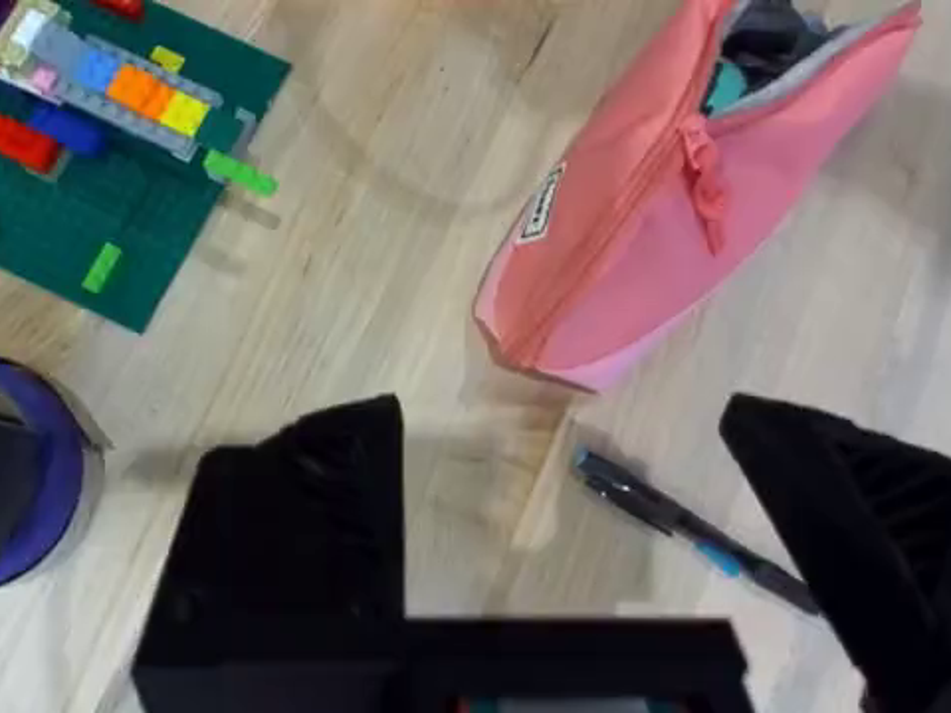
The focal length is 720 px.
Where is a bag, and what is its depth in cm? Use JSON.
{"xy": [666, 199], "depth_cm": 28.6}
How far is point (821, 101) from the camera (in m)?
0.30
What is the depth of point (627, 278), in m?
0.29
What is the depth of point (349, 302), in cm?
35.7
